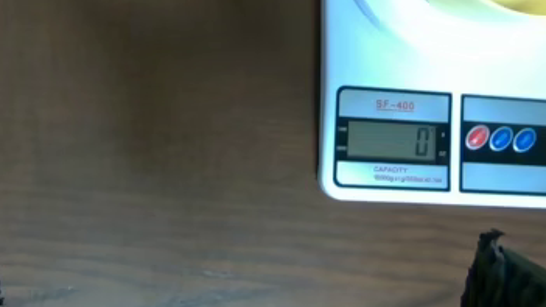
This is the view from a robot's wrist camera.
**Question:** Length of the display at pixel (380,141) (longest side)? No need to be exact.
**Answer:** about 5 centimeters

